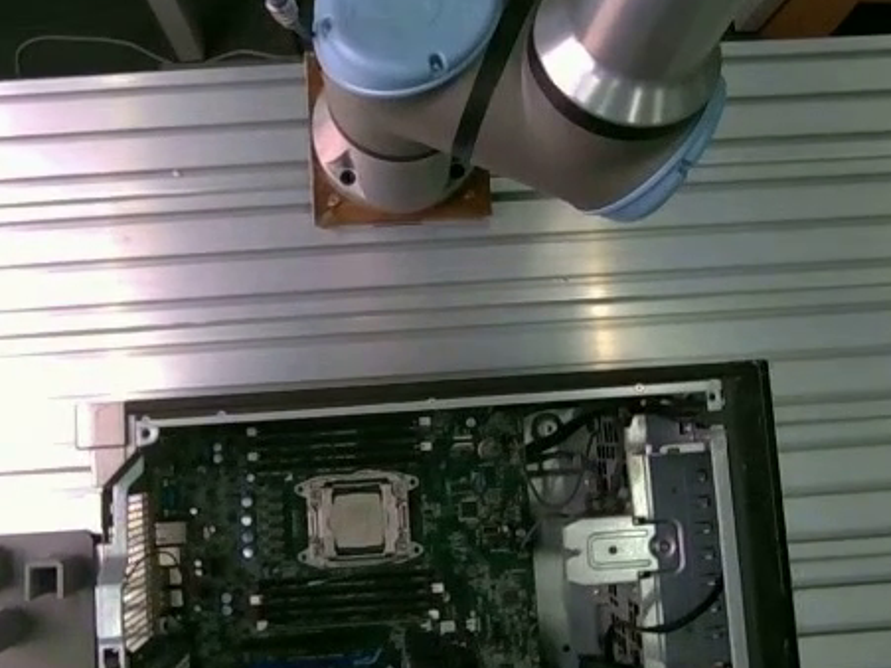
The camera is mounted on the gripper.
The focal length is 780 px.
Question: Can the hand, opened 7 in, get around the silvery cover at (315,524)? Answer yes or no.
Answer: Yes.

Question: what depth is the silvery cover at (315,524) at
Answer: From the lens, the silvery cover at (315,524) is about 64.7 cm away.

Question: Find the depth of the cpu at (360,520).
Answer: In this image, the depth of the cpu at (360,520) is roughly 64.6 cm.

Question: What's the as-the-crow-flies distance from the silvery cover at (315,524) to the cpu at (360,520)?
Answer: The estimated distance from the cpu at (360,520) to the silvery cover at (315,524) is 3.8 cm.

